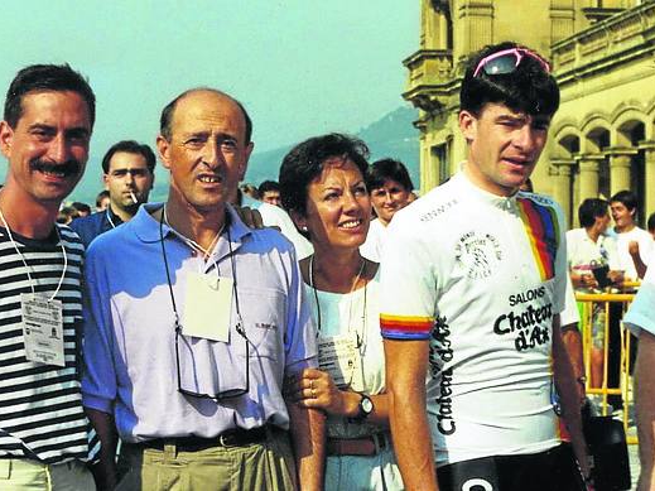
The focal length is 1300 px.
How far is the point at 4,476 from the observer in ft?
12.6

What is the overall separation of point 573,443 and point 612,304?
7.63 metres

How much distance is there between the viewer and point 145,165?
8120 mm

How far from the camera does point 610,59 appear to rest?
29103 millimetres

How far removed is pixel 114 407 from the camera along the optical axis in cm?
417

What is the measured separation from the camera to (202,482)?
159 inches

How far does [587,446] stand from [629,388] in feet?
25.6

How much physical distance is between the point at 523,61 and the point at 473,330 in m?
0.90

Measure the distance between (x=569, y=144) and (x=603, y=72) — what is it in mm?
4453

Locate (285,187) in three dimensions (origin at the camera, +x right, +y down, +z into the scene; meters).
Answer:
(-0.16, -0.23, 5.07)

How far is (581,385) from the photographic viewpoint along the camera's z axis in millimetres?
4881

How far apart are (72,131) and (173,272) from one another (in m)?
0.54

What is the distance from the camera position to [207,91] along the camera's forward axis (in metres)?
4.35

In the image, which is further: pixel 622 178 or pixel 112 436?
pixel 622 178

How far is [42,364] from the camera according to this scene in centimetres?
389

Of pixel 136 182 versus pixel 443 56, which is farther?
pixel 443 56

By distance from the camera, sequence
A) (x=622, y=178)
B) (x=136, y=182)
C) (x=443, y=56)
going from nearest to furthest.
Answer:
(x=136, y=182) → (x=622, y=178) → (x=443, y=56)

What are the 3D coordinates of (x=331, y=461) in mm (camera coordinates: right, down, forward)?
(14, 770, 4647)

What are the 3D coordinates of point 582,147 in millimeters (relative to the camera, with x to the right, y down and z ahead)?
(6232, -2407, 31640)

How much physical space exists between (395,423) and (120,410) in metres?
0.87

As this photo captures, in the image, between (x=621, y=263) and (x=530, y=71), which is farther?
(x=621, y=263)

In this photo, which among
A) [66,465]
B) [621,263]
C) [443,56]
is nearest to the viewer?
[66,465]

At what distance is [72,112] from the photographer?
13.5 feet
